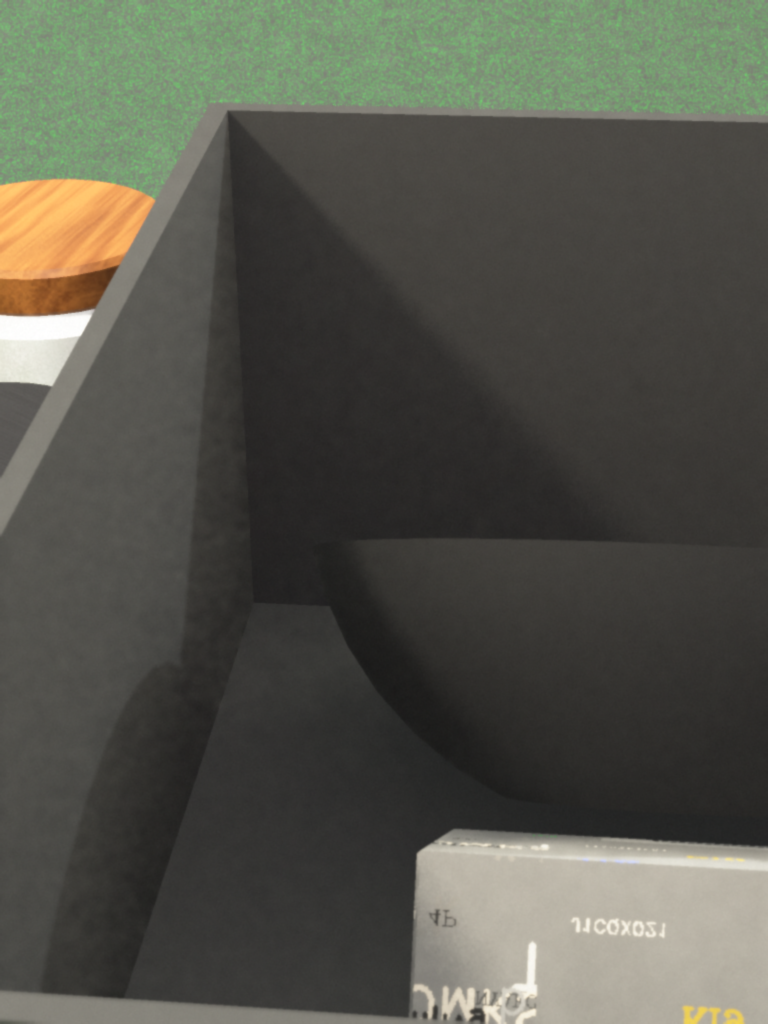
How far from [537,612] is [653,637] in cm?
2.8

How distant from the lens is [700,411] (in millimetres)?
719

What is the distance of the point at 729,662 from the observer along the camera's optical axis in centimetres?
54.6

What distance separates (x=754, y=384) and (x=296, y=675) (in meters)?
0.165

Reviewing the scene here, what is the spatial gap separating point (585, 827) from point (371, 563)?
124 millimetres

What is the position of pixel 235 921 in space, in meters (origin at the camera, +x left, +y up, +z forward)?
(0.039, -0.108, 0.628)

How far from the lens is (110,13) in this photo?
14.970 feet

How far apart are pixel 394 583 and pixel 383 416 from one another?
0.163 m

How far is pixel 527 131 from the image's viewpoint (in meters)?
0.683

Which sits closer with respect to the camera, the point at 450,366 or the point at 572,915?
the point at 572,915

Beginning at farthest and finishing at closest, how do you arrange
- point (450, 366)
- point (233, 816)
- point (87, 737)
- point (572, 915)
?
point (450, 366) → point (233, 816) → point (87, 737) → point (572, 915)

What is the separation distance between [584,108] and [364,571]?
3534 mm

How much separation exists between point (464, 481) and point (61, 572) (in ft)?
0.791

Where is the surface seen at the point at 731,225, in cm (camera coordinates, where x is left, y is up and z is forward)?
(-10.1, 8.3, 68.9)

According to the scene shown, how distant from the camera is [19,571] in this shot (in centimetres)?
48.6

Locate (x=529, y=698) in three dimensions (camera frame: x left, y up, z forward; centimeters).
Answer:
(-3.5, -4.4, 56.4)

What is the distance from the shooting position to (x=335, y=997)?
0.601 m

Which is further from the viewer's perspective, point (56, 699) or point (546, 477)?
point (546, 477)

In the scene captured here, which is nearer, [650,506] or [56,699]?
[56,699]

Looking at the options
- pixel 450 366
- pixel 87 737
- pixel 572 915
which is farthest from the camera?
pixel 450 366

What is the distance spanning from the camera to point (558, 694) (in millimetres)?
560

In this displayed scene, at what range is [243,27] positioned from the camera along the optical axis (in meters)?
4.469

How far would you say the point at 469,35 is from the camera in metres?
4.400
